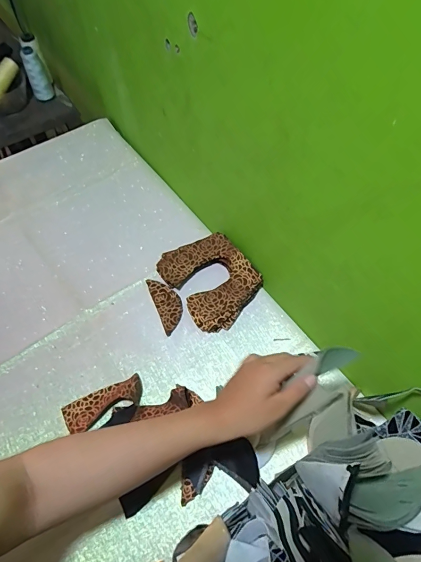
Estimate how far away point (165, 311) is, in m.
0.623
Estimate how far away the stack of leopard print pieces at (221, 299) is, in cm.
63.6
